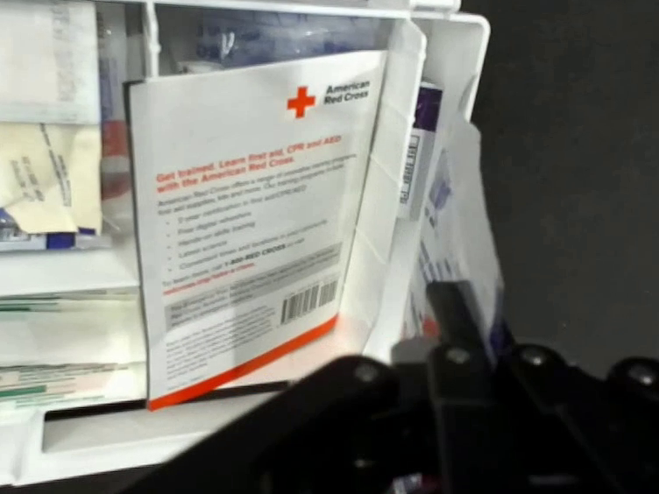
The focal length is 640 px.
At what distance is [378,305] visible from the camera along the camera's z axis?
0.278m

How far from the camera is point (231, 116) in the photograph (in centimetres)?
21.5

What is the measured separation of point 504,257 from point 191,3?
0.710ft

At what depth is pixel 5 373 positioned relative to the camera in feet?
0.905

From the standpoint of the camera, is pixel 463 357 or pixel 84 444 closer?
pixel 463 357

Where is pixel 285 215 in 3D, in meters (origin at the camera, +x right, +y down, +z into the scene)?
(-0.017, -0.012, 0.251)

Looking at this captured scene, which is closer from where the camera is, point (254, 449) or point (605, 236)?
point (254, 449)

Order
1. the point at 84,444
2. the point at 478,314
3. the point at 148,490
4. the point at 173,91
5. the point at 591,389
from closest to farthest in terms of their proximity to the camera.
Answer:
the point at 148,490 → the point at 591,389 → the point at 478,314 → the point at 173,91 → the point at 84,444

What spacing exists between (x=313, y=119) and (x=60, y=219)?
0.097 m

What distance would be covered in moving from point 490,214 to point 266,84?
15.9cm

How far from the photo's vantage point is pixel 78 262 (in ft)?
0.783

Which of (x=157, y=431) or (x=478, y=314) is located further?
(x=157, y=431)

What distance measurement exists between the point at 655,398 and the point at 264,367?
20.3 centimetres

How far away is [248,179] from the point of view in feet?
0.759

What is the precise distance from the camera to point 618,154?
0.337 m

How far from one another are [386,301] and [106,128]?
15.4cm

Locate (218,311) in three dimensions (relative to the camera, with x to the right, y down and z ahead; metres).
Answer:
(-0.044, 0.026, 0.256)

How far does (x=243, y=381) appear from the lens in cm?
28.6

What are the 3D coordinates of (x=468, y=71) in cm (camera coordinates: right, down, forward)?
(5.4, -6.8, 24.9)

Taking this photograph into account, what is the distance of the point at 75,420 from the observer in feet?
0.962

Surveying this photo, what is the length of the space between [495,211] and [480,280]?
0.181 metres

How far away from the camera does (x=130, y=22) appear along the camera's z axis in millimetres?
216

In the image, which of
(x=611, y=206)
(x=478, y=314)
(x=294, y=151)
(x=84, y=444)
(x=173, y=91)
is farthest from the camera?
(x=611, y=206)
